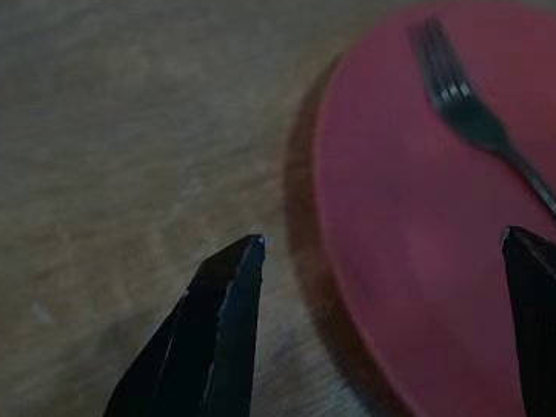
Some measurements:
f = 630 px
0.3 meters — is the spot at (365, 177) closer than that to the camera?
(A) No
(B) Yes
(B) Yes

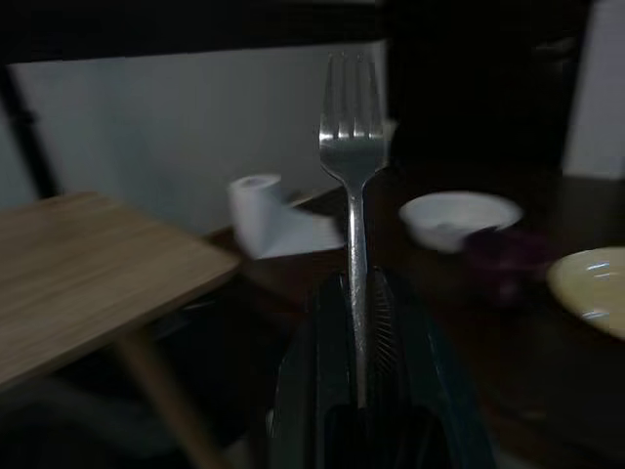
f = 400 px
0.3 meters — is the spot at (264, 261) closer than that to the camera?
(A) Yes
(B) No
(B) No

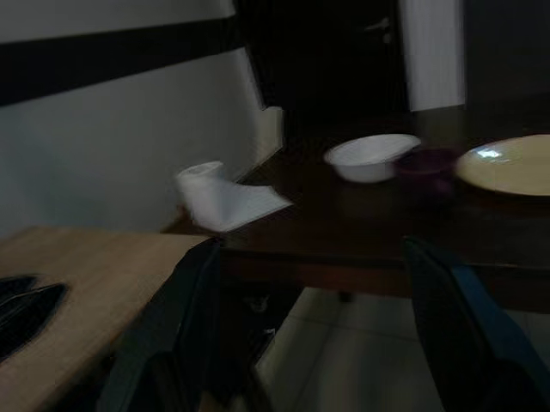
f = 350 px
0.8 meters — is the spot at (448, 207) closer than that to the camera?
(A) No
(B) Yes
(B) Yes

